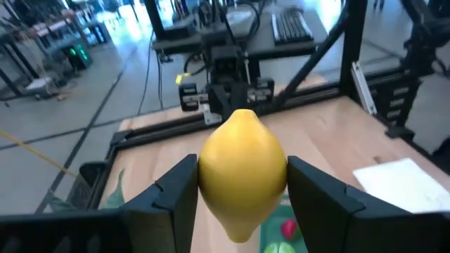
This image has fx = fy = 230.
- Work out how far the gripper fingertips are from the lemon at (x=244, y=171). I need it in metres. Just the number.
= 0.019
